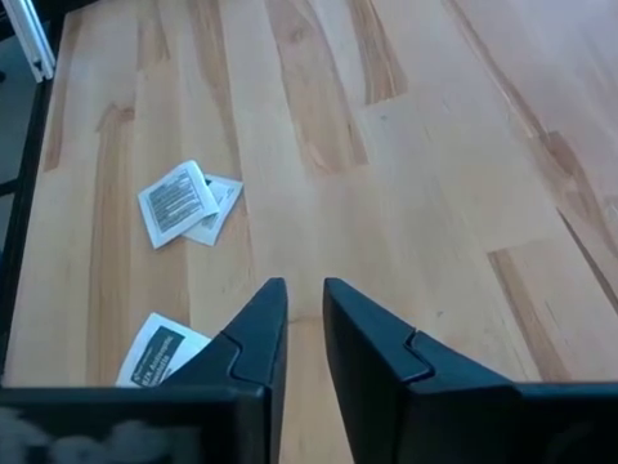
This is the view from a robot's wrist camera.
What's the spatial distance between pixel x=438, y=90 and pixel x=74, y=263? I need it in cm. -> 28.8 cm
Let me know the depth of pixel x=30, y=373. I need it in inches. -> 10.3 in
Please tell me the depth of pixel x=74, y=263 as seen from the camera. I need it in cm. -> 29.6 cm
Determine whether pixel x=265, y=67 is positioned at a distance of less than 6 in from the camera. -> no
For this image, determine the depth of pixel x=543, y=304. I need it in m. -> 0.221 m
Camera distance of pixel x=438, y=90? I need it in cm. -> 29.5 cm
